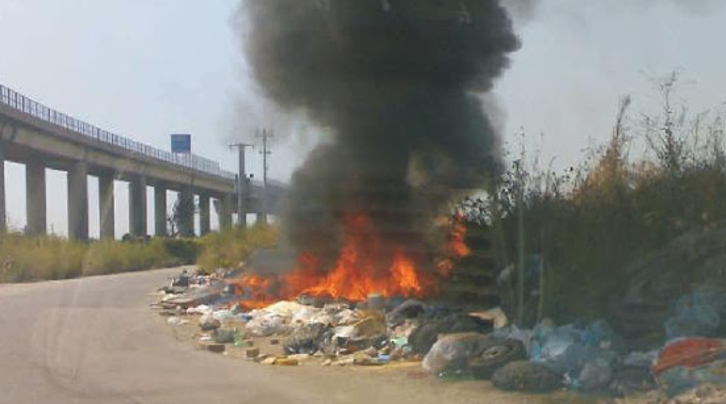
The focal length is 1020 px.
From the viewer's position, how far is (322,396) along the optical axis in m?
10.1

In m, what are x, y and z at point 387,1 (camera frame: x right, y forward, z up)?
(0.42, 17.74, 3.48)

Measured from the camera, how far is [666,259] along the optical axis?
12.2 metres

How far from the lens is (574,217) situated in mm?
13487

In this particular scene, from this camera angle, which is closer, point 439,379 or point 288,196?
point 439,379

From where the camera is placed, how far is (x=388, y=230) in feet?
61.7

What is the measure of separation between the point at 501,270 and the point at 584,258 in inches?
73.6

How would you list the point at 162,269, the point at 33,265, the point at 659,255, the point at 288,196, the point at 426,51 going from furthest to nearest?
1. the point at 162,269
2. the point at 33,265
3. the point at 288,196
4. the point at 426,51
5. the point at 659,255

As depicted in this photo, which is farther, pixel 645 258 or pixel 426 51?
pixel 426 51

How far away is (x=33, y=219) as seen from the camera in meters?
53.8

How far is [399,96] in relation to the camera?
18.9 metres

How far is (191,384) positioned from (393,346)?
3.20 m

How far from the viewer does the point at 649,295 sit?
12.0m

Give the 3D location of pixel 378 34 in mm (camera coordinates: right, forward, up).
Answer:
(272, 18295, 3000)

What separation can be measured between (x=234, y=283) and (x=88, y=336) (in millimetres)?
7921

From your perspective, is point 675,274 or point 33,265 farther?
point 33,265

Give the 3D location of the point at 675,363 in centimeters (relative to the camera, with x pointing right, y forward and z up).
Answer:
(288, 935, -149)

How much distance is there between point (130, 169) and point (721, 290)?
167 feet

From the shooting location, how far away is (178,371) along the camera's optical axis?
39.5 ft

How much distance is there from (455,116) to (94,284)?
18.0 meters

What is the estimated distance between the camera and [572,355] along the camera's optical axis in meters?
10.3

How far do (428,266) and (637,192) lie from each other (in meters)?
4.89

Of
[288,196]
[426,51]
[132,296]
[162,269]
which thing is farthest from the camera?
[162,269]
